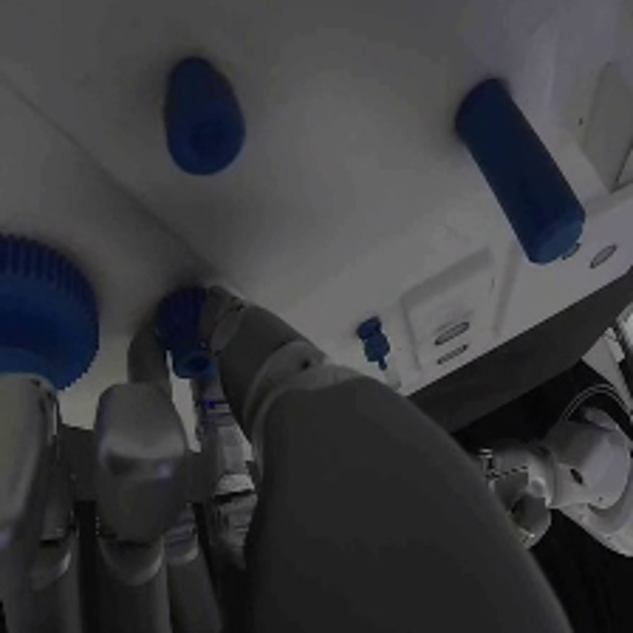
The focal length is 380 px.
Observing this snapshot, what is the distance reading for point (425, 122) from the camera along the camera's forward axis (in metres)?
0.092

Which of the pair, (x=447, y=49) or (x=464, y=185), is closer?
(x=447, y=49)

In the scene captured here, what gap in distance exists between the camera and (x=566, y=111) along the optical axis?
12.3 cm

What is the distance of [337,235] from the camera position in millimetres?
115

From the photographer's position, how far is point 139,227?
100mm

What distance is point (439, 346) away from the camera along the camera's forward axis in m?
0.246

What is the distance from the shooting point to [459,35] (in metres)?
0.076

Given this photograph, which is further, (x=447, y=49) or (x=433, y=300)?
(x=433, y=300)

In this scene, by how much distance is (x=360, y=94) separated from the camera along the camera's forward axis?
0.264 feet

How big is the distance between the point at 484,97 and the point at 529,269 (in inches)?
5.57

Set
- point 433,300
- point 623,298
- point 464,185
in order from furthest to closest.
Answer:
point 623,298 > point 433,300 > point 464,185

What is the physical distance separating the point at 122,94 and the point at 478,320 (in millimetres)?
225

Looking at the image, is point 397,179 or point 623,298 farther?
point 623,298

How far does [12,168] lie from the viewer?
68mm

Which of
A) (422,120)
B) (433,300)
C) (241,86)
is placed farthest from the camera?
(433,300)

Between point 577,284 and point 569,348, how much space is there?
0.973 feet

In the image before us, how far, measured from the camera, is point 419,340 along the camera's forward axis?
224mm

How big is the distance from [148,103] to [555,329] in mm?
434

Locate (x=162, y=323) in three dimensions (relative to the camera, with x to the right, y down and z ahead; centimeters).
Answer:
(-5.3, 0.1, 12.7)

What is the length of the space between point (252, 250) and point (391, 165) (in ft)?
0.137

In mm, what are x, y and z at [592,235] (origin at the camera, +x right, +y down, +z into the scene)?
(159, -45, 192)

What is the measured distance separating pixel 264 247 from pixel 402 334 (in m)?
0.143

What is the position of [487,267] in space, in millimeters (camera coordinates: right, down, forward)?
(86, -23, 185)
